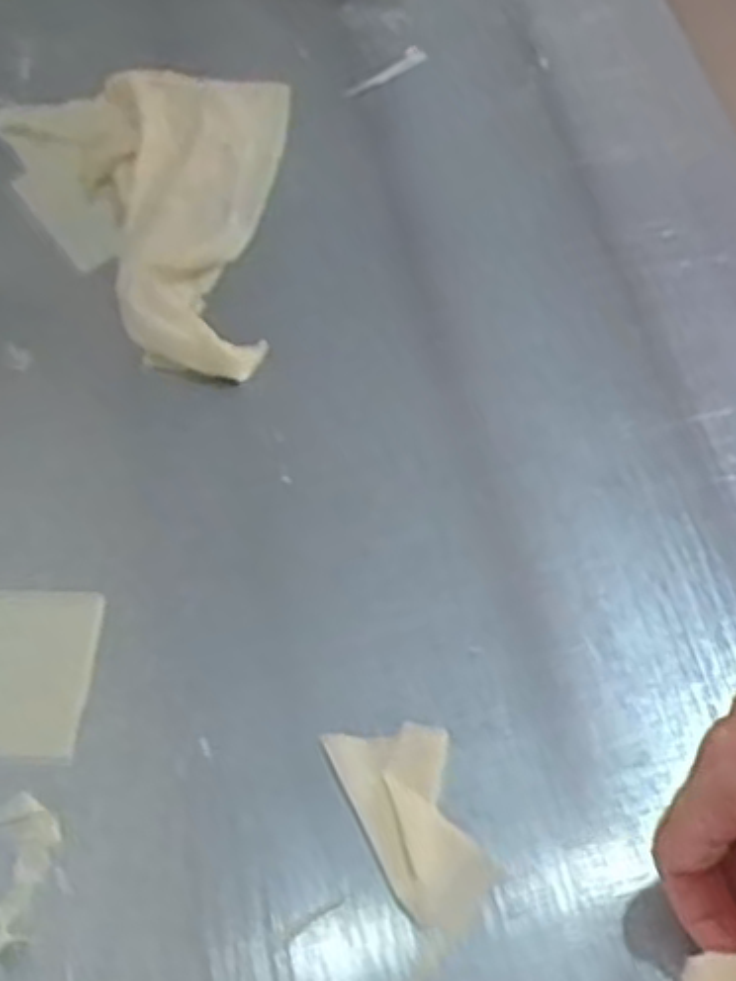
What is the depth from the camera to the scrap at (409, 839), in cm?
49.1
